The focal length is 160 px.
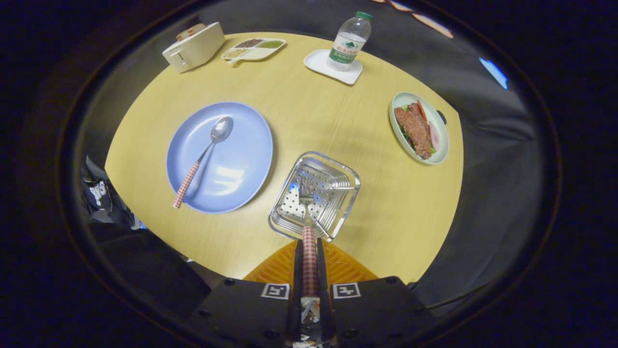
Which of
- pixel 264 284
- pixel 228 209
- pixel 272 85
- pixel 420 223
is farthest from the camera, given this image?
pixel 420 223

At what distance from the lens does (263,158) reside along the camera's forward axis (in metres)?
0.254

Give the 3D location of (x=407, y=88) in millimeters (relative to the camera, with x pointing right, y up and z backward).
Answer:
(288, 314, -327)

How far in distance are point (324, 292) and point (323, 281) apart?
12 millimetres

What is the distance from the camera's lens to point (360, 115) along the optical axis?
0.979 ft

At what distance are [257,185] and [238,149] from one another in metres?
0.088

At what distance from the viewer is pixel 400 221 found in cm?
30.2

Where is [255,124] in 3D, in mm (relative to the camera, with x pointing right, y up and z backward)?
(-100, 114, -254)

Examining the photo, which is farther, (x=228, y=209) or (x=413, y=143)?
(x=413, y=143)

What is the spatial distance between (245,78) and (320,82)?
0.577 ft

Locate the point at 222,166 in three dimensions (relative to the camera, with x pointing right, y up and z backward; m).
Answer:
(-0.160, 0.027, -0.252)

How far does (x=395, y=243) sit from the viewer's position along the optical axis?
29.8 cm

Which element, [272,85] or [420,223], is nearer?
[272,85]

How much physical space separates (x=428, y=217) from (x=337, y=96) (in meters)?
0.401

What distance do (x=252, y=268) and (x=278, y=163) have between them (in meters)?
0.244

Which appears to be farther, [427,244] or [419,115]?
[427,244]

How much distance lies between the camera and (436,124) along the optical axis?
0.315 metres

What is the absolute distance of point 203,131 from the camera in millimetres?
244

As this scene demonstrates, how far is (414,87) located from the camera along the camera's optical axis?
0.334m

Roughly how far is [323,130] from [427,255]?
0.479 m

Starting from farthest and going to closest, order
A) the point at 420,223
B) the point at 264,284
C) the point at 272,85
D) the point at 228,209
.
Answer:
1. the point at 420,223
2. the point at 272,85
3. the point at 228,209
4. the point at 264,284

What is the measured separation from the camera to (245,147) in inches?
10.17

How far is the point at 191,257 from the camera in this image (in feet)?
0.769
